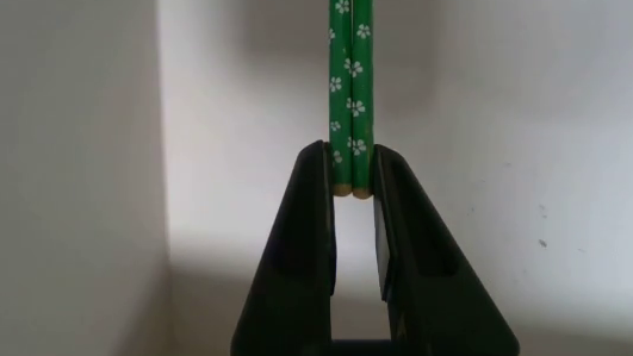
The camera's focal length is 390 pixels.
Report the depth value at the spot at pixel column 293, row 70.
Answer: 17.5 centimeters
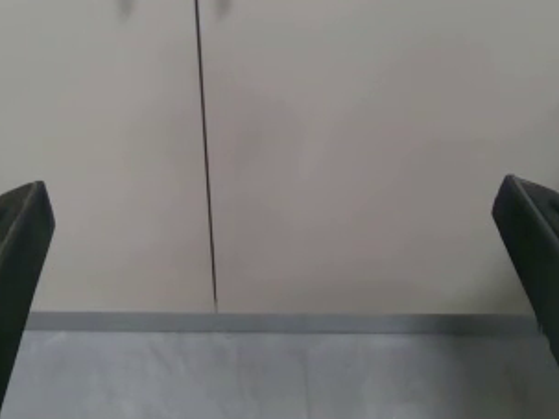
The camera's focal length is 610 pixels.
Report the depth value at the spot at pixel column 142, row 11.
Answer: 52.7 centimeters
